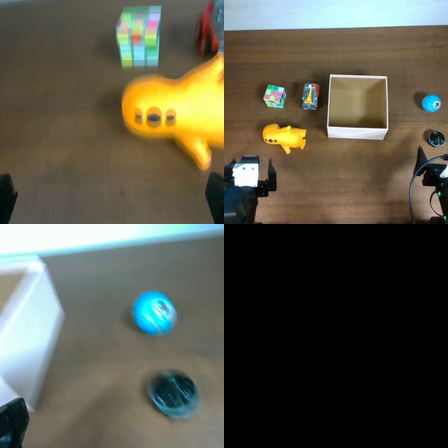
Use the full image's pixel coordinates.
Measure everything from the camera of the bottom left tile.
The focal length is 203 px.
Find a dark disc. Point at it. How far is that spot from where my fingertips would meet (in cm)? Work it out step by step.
Where the fingertips would meet: at (123, 409), depth ≈ 9.5 cm
Dark disc: at (175, 392), depth ≈ 21.9 cm
Ahead = object depth − fingertip depth = 21.9 − 9.5 = 12.4 cm
Right of the fingertips ≈ 5.5 cm
Down from the fingertips ≈ 2.7 cm
Total distance = √(ahead² + right² + down²) = √(12.4² + 5.5² + 2.7²) = 13.8 cm
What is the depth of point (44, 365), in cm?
28.6
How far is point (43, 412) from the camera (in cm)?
24.1
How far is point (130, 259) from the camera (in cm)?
49.8
